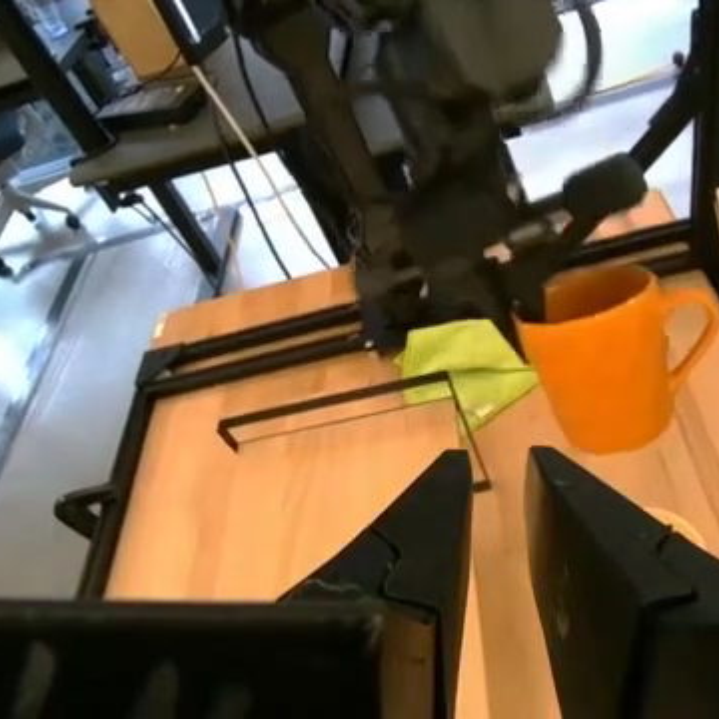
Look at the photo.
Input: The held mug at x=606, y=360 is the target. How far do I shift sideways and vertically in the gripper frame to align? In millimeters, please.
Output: 92 right, then 80 down
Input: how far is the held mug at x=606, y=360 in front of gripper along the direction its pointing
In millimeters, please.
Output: 287
